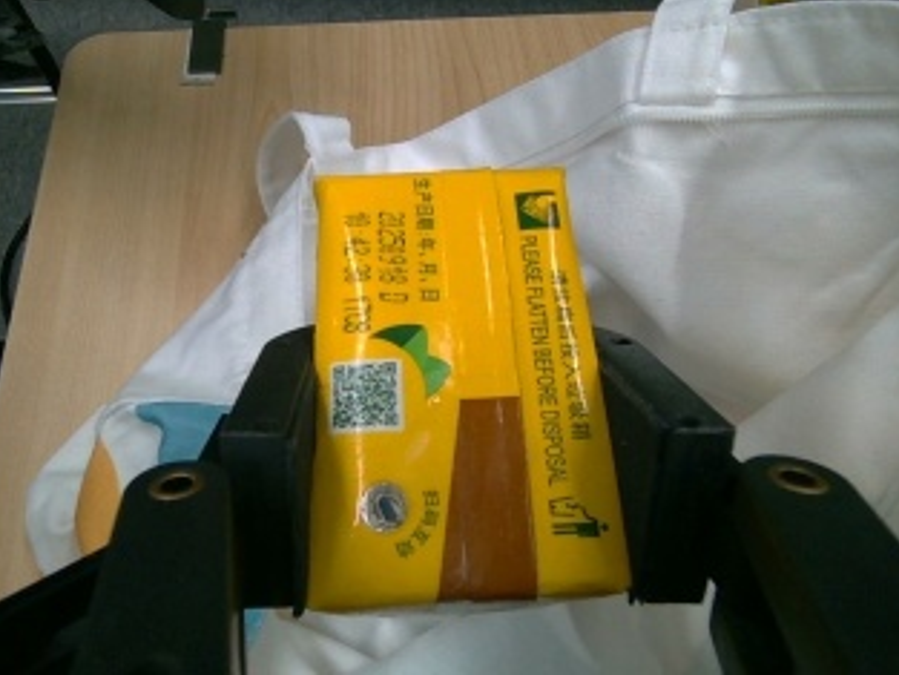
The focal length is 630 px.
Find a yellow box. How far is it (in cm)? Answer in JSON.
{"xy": [466, 512], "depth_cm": 7.5}
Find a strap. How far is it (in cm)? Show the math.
Position in the image: (679, 78)
Opposite edges: (649, 34), (722, 51)
Size in the image = √((722 - 649)² + (51 - 34)²) = 75 px
Physical size ≈ 2.4 cm
Distance = focal length × physical size / size in the image = 630 × 2.4 / 75 = 20.2 cm
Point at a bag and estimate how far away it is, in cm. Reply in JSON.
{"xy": [771, 136], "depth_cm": 20.0}
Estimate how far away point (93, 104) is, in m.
0.372
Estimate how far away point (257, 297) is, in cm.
23.1
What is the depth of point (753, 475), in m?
0.066
